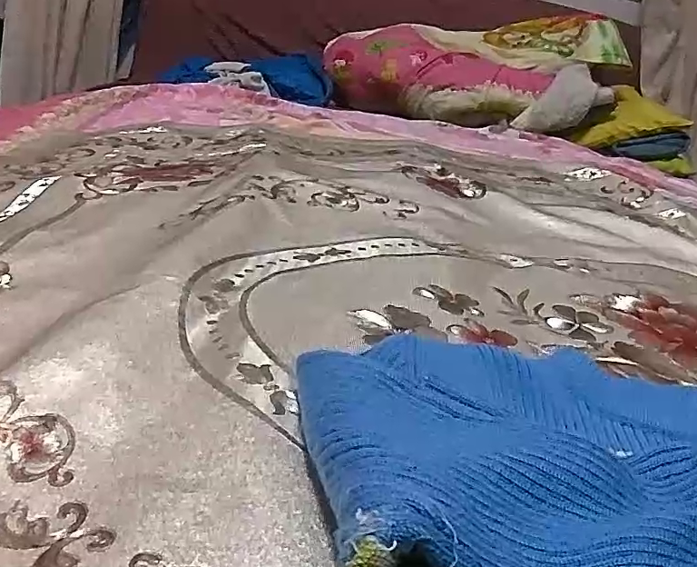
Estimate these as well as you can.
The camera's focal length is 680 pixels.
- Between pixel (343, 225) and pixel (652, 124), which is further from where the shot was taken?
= pixel (652, 124)
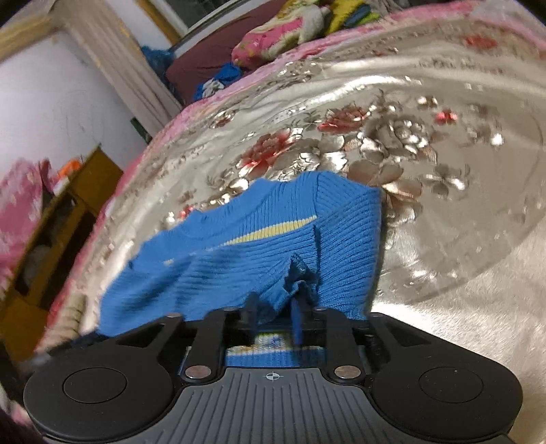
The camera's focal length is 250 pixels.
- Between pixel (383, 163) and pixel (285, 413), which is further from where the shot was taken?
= pixel (383, 163)
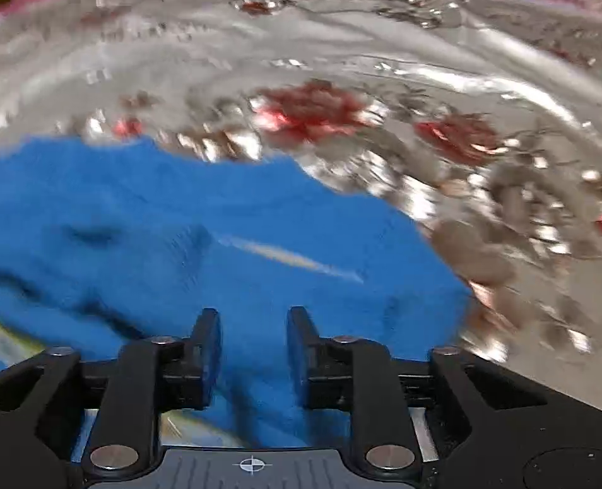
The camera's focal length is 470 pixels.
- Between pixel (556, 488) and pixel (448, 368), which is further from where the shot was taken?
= pixel (448, 368)
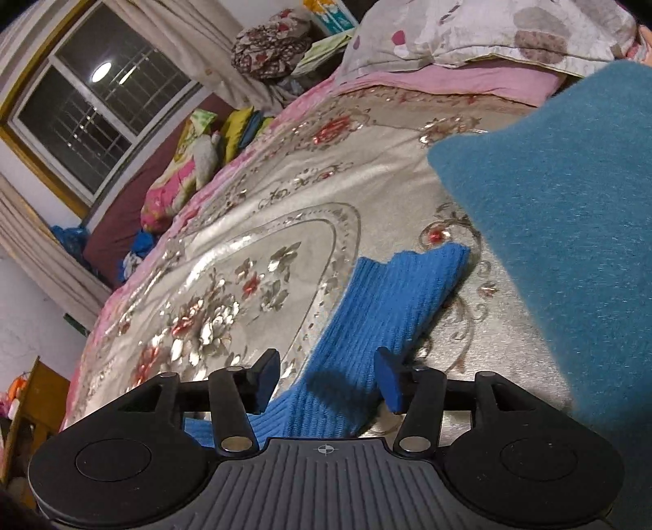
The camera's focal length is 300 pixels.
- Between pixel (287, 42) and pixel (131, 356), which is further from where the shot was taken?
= pixel (287, 42)
